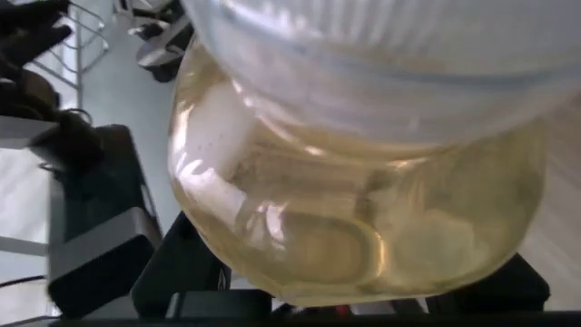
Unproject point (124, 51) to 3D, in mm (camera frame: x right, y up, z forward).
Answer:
(-1349, 912, 2420)

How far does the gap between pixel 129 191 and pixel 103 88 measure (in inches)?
88.34

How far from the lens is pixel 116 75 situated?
7.500ft

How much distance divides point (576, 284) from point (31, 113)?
2.130 feet

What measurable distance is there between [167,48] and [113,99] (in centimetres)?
59.9

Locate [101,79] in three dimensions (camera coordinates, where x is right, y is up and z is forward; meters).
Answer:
(-1.491, 0.658, 2.338)

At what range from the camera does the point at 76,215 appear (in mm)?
420

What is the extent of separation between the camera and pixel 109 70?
2.370 meters

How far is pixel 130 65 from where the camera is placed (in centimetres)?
227.7

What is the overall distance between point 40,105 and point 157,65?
68.54 inches

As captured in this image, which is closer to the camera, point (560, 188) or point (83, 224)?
point (560, 188)

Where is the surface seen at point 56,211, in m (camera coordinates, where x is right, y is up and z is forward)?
(-0.339, -0.071, 0.429)

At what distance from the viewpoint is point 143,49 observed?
6.542 feet

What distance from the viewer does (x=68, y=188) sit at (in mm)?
447

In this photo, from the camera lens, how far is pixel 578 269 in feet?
0.878

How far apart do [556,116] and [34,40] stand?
2.148ft

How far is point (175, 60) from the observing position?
6.456 ft

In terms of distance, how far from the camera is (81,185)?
1.469 feet

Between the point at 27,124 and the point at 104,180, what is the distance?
0.119 m
